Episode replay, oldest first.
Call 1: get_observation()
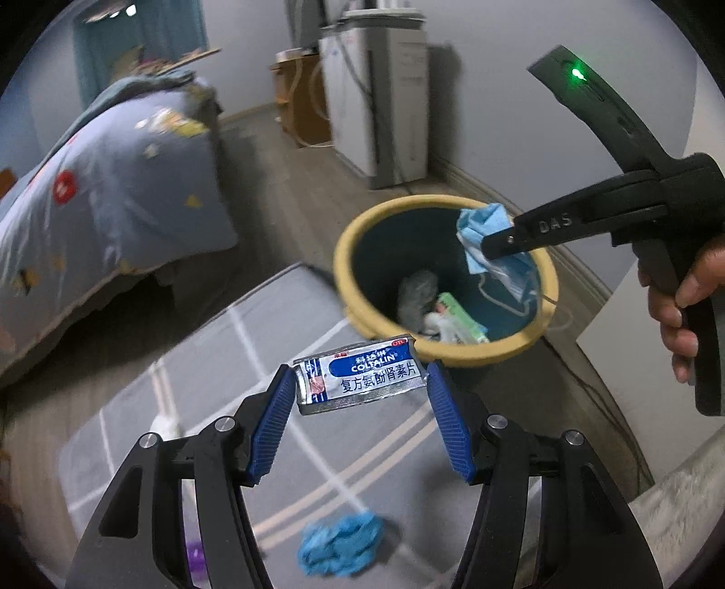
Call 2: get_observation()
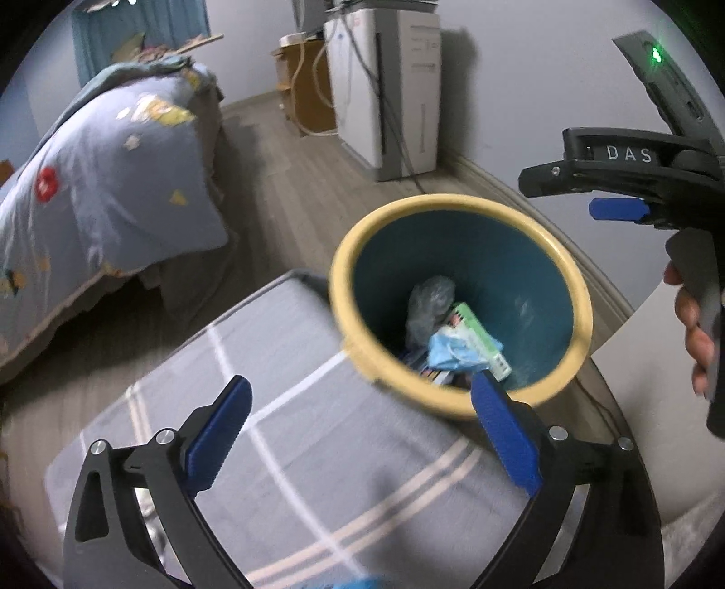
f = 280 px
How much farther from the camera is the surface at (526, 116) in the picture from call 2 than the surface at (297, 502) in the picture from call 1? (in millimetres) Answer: 302mm
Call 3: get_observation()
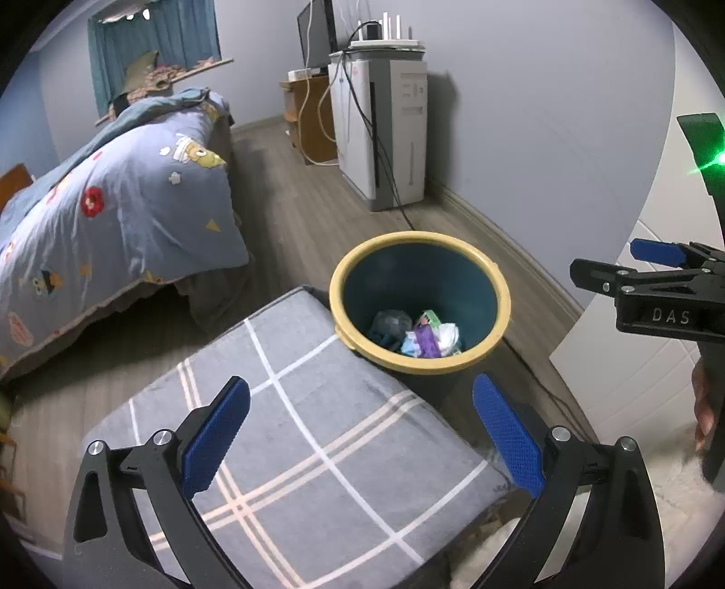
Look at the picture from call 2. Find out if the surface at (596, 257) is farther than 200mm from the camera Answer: Yes
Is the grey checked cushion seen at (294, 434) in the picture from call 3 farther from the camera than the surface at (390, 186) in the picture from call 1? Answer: No
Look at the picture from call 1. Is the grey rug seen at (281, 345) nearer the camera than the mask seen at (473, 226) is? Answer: No
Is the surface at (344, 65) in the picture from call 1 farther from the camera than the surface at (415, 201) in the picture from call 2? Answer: Yes
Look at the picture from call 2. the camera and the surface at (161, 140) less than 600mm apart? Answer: Yes
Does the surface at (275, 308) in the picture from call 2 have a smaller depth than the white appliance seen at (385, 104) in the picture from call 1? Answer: Yes
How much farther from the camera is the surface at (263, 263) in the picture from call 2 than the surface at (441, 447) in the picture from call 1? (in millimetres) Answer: 445mm
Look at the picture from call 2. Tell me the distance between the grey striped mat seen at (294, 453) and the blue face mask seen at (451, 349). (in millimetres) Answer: 242mm
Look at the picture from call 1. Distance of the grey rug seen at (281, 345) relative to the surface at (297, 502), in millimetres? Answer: 156mm
